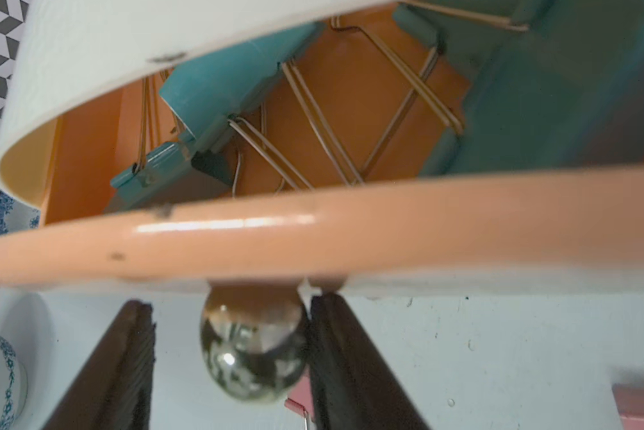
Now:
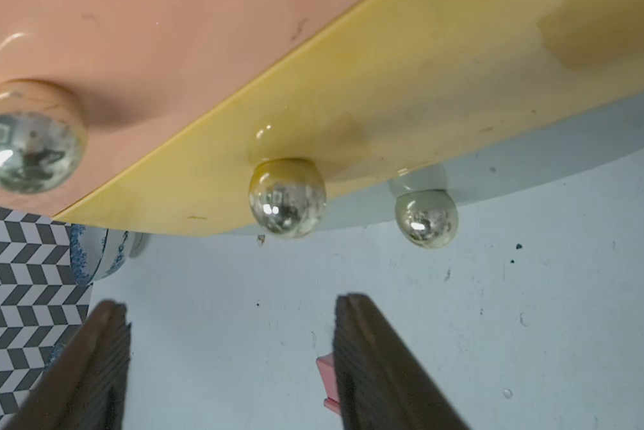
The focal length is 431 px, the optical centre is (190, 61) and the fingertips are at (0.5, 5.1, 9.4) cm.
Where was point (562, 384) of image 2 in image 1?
[496, 398]
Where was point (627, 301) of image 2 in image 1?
[551, 339]
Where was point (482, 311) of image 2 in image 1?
[437, 335]
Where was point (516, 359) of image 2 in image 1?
[462, 376]
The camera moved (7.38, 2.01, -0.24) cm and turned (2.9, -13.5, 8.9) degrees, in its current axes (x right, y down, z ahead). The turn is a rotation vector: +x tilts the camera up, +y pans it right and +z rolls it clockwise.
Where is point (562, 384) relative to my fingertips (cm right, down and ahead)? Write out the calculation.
Same point in image 1: (496, 398)
Lens distortion: small
Without the rotation = (496, 398) rotated by (-2.9, 13.5, -8.9) degrees = (779, 455)
Shift in x = 779 − 562 = 217 px
Pixels from centre = 779 − 190 = 589 px
Depth = (focal length × move right − pixels from centre × move ahead) ÷ shift = (431 × 7.38 − 589 × (-0.24)) ÷ 217 = (3180.78 − (-141.36)) ÷ 217 = 3322.14 ÷ 217 = 15.3 cm
Right of the camera ≈ 13.3 cm
Down from the camera ≈ 10.8 cm
Offset = (right, down, depth) − fingertips = (13.3, 10.8, 15.3) − (0.5, 5.1, 9.4) = (12.8, 5.7, 5.9) cm
Would closing now pinch that exact spot? no
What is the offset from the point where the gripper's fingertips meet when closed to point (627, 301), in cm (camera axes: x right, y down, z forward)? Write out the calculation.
Same point in image 1: (551, 339)
Lens distortion: small
Without the rotation = (551, 339) rotated by (-2.9, 13.5, -8.9) degrees = (855, 374)
Shift in x = 855 − 627 = 228 px
Pixels from centre = 855 − 190 = 665 px
Depth = (focal length × move right − pixels from centre × move ahead) ÷ shift = (431 × 7.38 − 665 × (-0.24)) ÷ 228 = (3180.78 − (-159.6)) ÷ 228 = 3340.38 ÷ 228 = 14.7 cm
Right of the camera ≈ 14.9 cm
Down from the camera ≈ 7.7 cm
Offset = (right, down, depth) − fingertips = (14.9, 7.7, 14.7) − (0.5, 5.1, 9.4) = (14.4, 2.6, 5.3) cm
Would closing now pinch that exact spot? no
